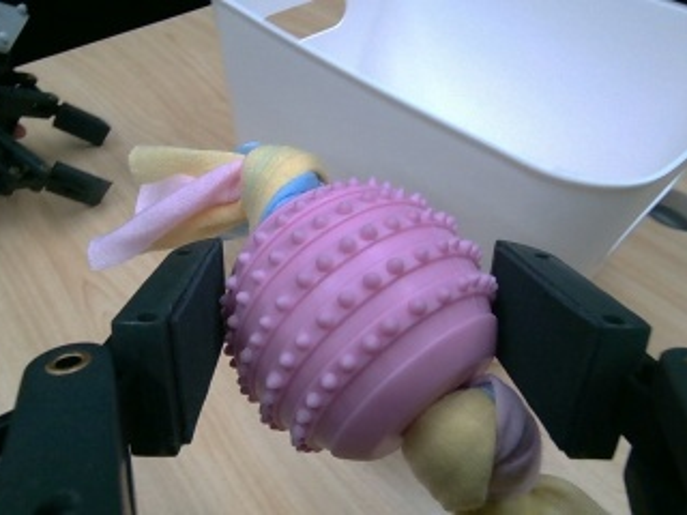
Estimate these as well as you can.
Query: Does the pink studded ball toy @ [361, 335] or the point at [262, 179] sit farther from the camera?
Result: point at [262, 179]
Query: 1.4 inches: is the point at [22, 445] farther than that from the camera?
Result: yes
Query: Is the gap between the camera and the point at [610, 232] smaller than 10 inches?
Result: yes
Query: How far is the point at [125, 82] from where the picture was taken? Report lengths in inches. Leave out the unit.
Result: 18.1
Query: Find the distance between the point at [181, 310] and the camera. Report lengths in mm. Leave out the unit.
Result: 73
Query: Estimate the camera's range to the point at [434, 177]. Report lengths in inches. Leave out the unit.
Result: 7.7
